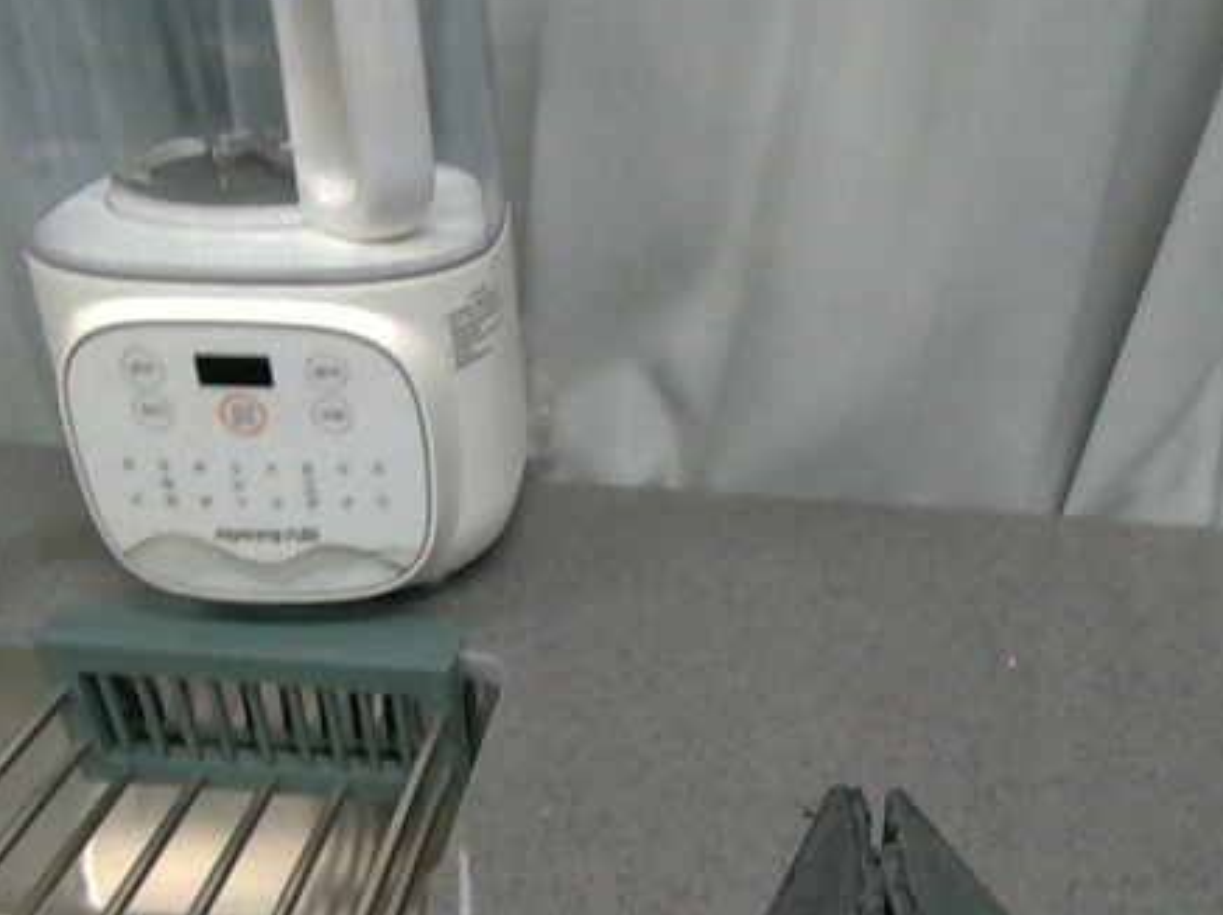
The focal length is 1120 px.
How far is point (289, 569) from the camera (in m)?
0.51
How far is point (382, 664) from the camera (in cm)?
51.7
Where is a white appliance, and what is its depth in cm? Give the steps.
Position in the image: (281, 317)
Edge pixels: (32, 268), (510, 268)
Size in the image = 510 - 32 = 478 px
Actual size ~ 19.5 cm
Depth = focal length * actual size / size in the image = 1120 * 19.5 / 478 = 45.7 cm
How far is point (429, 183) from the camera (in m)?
0.47
